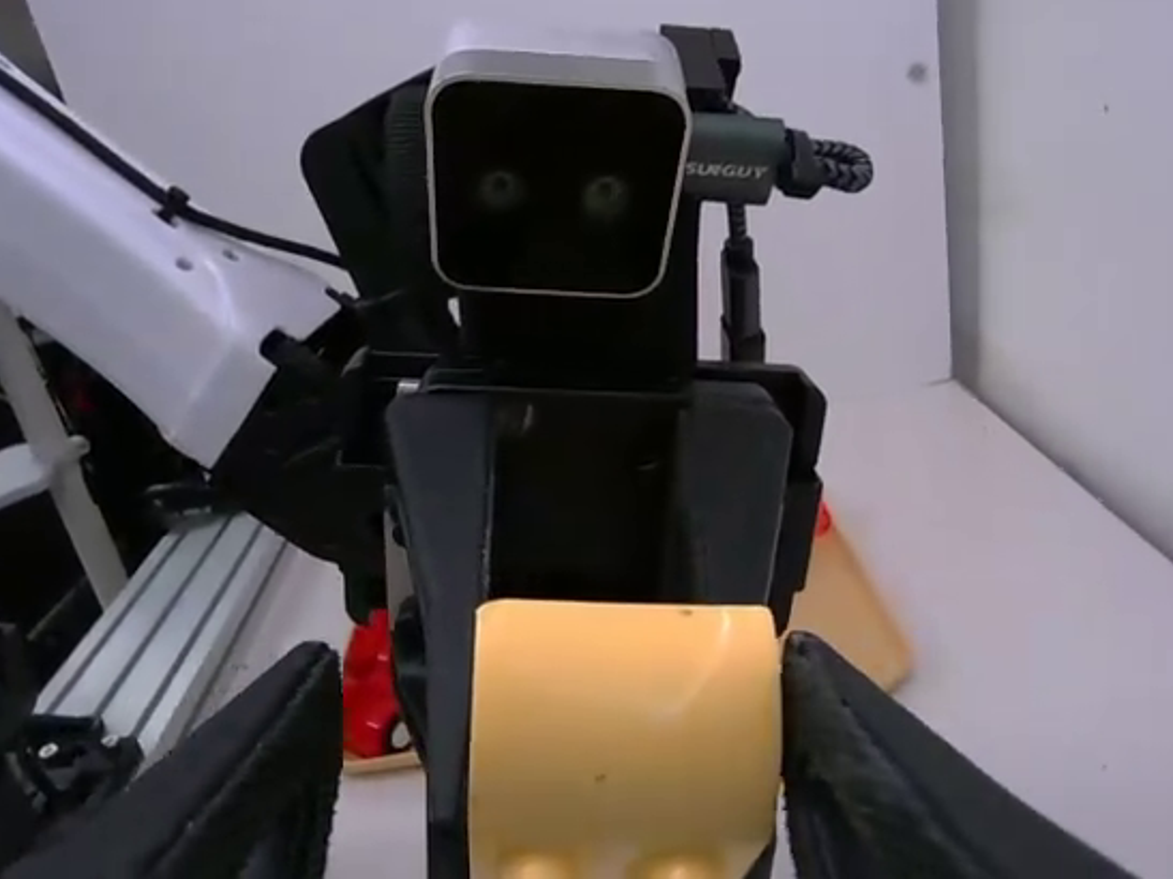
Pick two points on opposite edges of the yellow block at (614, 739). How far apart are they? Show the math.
Actual size ≈ 3.2 cm
Edge pixels: (470, 739), (781, 739)
Size in the image = 781 - 470 = 311 px
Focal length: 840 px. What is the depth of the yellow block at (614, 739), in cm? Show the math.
Distance from the camera = focal length * actual size / size in the image = 840 * 3.2 / 311 = 8.6 cm
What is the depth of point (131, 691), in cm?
59.1
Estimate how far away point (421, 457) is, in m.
0.145
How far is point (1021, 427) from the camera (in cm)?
78.4
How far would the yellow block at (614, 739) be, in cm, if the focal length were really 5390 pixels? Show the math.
Distance from the camera = focal length * actual size / size in the image = 5390 * 3.2 / 311 = 55.5 cm
